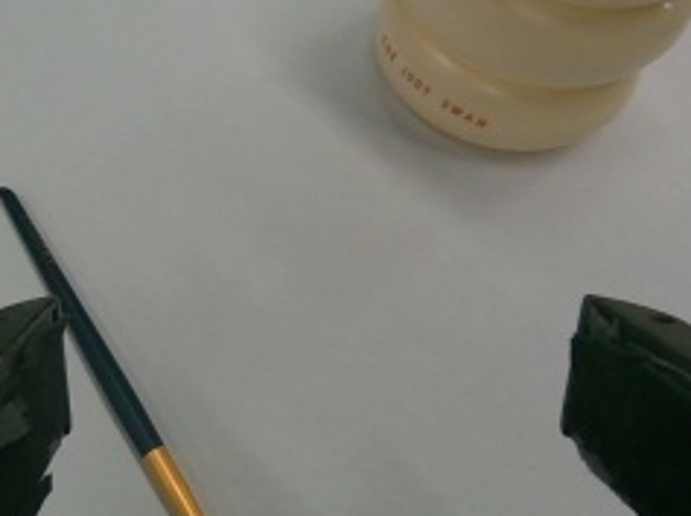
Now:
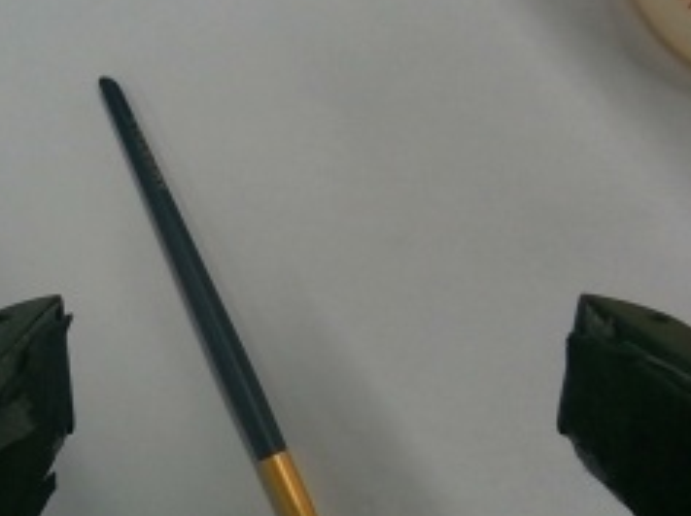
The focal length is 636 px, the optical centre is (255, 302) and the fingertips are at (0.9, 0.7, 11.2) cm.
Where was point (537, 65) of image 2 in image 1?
[334, 145]
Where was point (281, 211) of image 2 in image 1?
[152, 274]
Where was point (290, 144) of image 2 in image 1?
[155, 224]
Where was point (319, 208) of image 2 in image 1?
[182, 268]
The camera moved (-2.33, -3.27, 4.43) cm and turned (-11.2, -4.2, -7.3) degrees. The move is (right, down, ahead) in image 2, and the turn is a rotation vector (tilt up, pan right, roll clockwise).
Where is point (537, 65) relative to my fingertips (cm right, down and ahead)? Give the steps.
In image 1: (334, 145)
Lens distortion: small
With the camera's turn undone = (334, 145) rotated by (11.2, 4.2, 7.3) degrees = (419, 17)
Shift in x = 419 − 537 = -118 px
Pixels from centre = 419 − 255 = 164 px
Depth = (focal length × move right − pixels from centre × move ahead) ÷ shift = (636 × (-2.33) − 164 × 4.43) ÷ (-118) = (-1481.88 − 726.52) ÷ (-118) = -2208.4 ÷ (-118) = 18.7 cm
Right of the camera = (x − centre x) × depth ÷ focal length = (537 − 255) × 18.7 ÷ 636 = 8.3 cm
Down from the camera = (y − centre y) × depth ÷ focal length = (65 − 302) × 18.7 ÷ 636 = -7.0 cm
From the fingertips = (right, down, depth) − fingertips = (8.3, -7.0, 18.7) − (0.9, 0.7, 11.2) = (7.4, -7.7, 7.5) cm
Between the fingers? no
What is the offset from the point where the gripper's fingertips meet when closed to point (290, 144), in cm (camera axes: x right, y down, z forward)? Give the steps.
In image 1: (155, 224)
Lens distortion: small
With the camera's turn undone = (155, 224) rotated by (11.2, 4.2, 7.3) degrees = (218, 85)
Shift in x = 218 − 290 = -72 px
Pixels from centre = 218 − 255 = -37 px
Depth = (focal length × move right − pixels from centre × move ahead) ÷ shift = (636 × (-2.33) − (-37) × 4.43) ÷ (-72) = (-1481.88 − (-163.91)) ÷ (-72) = -1317.97 ÷ (-72) = 18.3 cm
Right of the camera = (x − centre x) × depth ÷ focal length = (290 − 255) × 18.3 ÷ 636 = 1.0 cm
Down from the camera = (y − centre y) × depth ÷ focal length = (144 − 302) × 18.3 ÷ 636 = -4.5 cm
From the fingertips = (right, down, depth) − fingertips = (1.0, -4.5, 18.3) − (0.9, 0.7, 11.2) = (0.1, -5.2, 7.1) cm
Between the fingers? no
